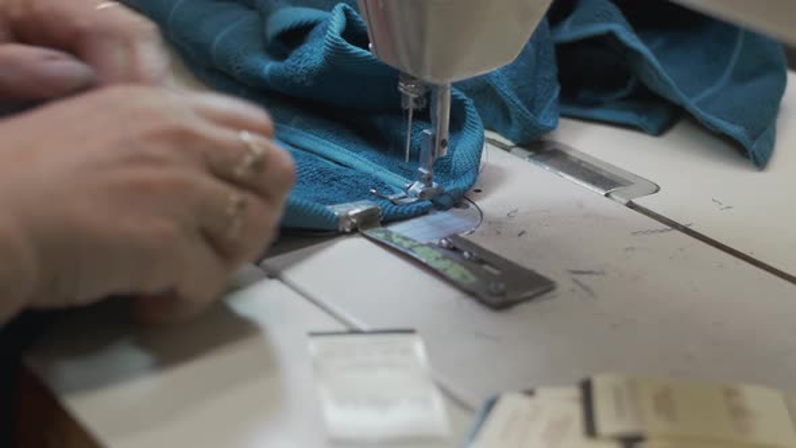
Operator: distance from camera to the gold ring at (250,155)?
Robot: 0.496 meters
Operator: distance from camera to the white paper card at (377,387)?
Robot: 0.486 meters
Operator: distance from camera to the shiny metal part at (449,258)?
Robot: 0.574 meters
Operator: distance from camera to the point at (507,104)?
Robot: 0.713 meters
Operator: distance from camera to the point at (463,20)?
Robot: 0.559 meters
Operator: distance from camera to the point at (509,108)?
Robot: 0.714 meters
